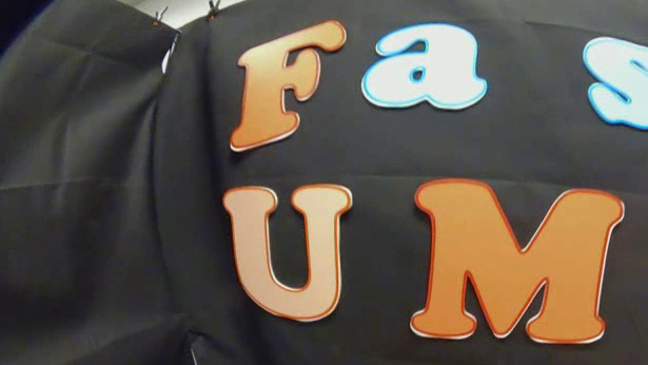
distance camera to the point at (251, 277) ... 27.0 inches.
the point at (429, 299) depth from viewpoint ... 19.8 inches.
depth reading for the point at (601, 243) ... 15.6 inches.
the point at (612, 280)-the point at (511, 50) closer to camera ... The point at (612, 280).
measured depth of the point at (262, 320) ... 26.9 inches.
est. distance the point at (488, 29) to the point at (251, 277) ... 29.0 inches.
